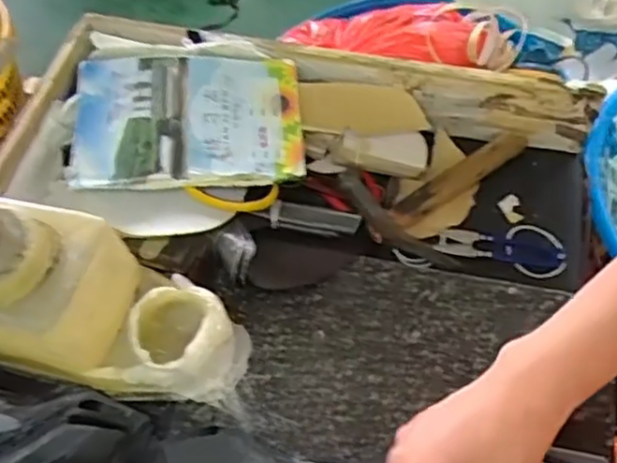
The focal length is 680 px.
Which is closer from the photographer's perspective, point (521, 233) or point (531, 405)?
point (531, 405)

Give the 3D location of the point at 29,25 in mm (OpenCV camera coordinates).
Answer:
(-751, -553, 1823)

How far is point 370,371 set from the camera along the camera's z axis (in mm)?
560

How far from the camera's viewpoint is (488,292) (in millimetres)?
596

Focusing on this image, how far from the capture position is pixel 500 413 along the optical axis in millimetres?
361

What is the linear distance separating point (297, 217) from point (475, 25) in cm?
48.3

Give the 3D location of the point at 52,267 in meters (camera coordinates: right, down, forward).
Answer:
(-0.188, 0.027, 0.498)

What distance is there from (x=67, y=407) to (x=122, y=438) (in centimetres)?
4.8

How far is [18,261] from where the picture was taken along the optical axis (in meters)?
0.465

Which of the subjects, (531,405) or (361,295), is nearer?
(531,405)

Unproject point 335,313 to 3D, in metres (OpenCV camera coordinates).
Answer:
(0.024, 0.071, 0.589)

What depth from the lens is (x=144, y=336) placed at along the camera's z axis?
550 millimetres

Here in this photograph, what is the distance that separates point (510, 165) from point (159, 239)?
13.67 inches

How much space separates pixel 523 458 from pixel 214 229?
0.330 m

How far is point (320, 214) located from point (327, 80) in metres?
0.142

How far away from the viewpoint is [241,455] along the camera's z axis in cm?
50.3

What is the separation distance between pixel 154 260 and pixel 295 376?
15.8cm

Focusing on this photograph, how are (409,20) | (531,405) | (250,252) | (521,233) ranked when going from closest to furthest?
(531,405) < (250,252) < (521,233) < (409,20)

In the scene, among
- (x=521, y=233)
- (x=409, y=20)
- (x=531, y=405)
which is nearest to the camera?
(x=531, y=405)

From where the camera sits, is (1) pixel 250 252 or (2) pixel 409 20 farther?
(2) pixel 409 20

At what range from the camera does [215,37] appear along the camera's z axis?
2.197ft

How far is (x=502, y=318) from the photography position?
1.910 ft

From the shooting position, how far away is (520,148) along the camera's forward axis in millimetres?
673
